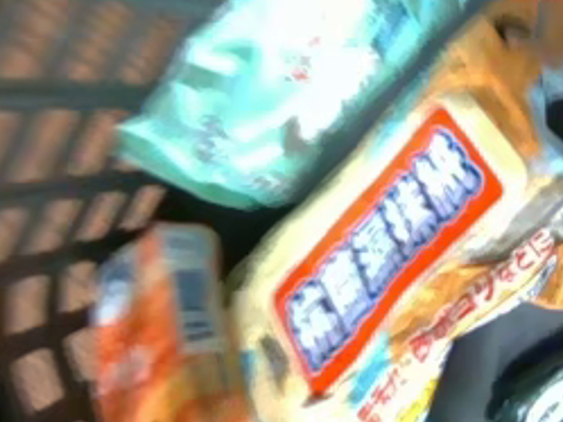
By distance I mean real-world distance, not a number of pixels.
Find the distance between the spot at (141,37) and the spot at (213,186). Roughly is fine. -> 2 inches
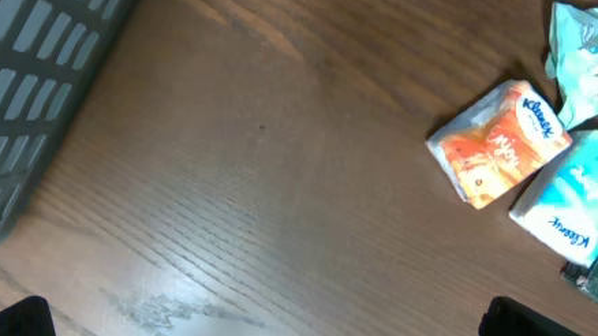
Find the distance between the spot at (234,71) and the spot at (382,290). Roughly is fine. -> 7 inches
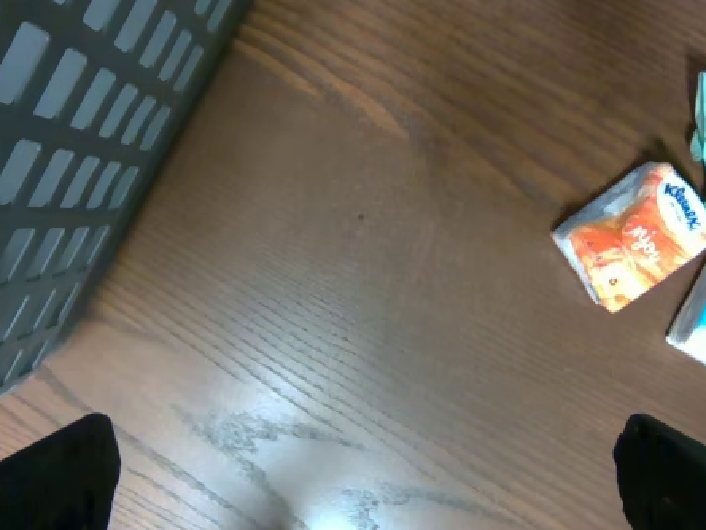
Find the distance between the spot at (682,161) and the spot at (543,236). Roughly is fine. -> 4 inches
